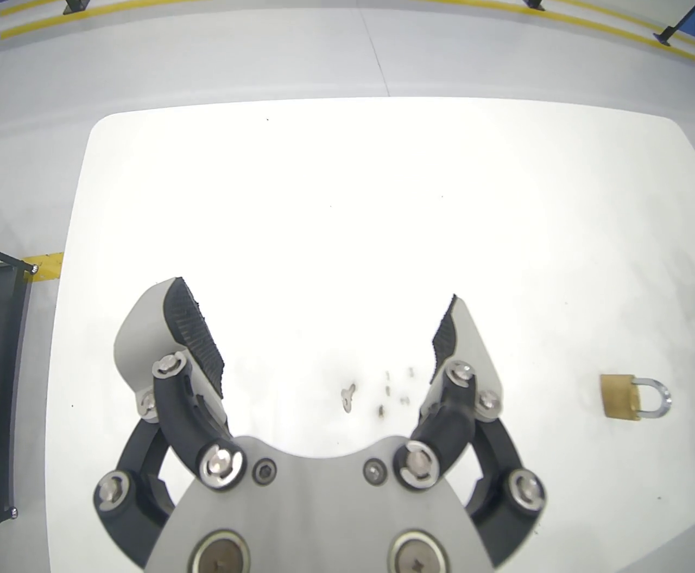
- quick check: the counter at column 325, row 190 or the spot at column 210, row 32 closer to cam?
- the counter at column 325, row 190
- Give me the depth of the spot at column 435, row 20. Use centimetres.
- 142.3 cm
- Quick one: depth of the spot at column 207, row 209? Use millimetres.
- 279 mm
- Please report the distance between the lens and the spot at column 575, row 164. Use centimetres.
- 34.2 cm
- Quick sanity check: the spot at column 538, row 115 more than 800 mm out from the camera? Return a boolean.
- false
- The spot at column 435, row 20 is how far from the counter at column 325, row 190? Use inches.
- 77.6 in
